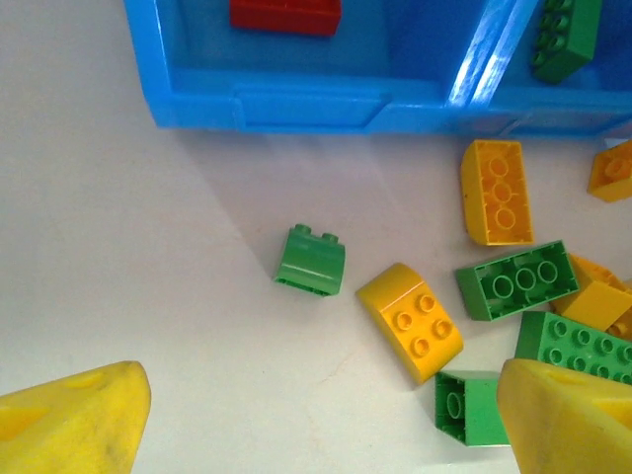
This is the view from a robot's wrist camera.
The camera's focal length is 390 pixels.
Work out how far the gripper fingertips are from the yellow brick at (x=398, y=298).
~123 mm
How far are you from the green brick at (x=466, y=409)? Measure from the fingertips.
~133 mm
What's the lateral misalignment of the green lego at (x=504, y=286) relative to the jaws?
106 mm to the right
